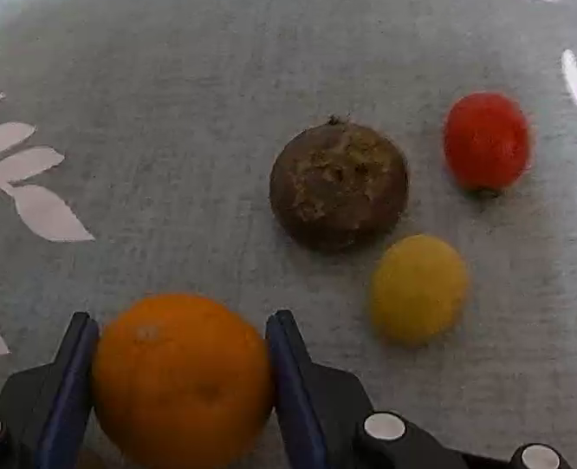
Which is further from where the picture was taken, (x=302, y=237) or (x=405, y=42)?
(x=405, y=42)

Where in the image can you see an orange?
(184,381)

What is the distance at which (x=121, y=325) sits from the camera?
10.4 centimetres

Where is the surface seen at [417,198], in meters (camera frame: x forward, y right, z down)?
(0.163, 0.040, -0.010)

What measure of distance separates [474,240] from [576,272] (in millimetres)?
34

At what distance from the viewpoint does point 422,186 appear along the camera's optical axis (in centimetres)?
16.6

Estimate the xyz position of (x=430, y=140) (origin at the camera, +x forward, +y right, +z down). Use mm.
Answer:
(174, 49, -30)

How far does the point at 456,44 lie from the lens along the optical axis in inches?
7.77

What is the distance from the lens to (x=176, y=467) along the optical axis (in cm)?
10.2

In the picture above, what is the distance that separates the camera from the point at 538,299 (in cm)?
13.9

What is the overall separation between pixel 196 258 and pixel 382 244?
5.6 cm

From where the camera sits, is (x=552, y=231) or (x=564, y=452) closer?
(x=564, y=452)

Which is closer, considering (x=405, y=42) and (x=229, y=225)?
(x=229, y=225)

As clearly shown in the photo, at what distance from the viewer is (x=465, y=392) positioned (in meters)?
0.13

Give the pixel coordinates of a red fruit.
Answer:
(487, 140)

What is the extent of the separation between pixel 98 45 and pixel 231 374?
0.19 m

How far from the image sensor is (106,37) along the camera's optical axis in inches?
9.15

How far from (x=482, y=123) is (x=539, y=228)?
3.6cm

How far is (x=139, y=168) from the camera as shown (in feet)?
0.60
